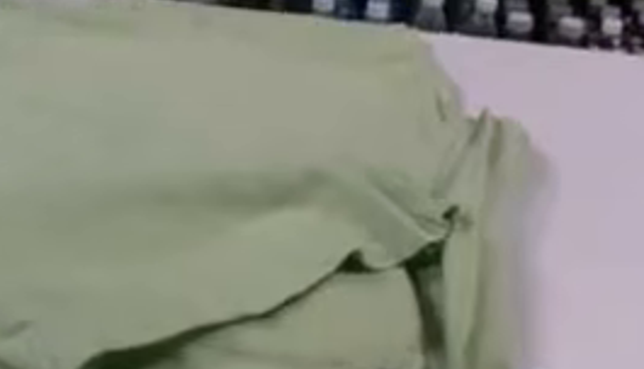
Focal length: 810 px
1. How far does the camera sit from the point at <351, 241>?
29.9 cm
2. What distance is the point at <613, 156> from the camera at?
37.9 cm
3. Give the 3D distance separating the point at <555, 108> and the point at <8, 251>.
27.0 cm
4. How far off is the point at <555, 108> from whoever took this picture?
41.9 cm
5. Measure the straight-line distance from the point at <351, 241> to the point at <613, 156>.
15.7 cm
6. Tell me the distance from the camera to the point at <399, 69>.
43.2 cm
7. From the camera, how far is the point at <171, 154>?
34.6 cm
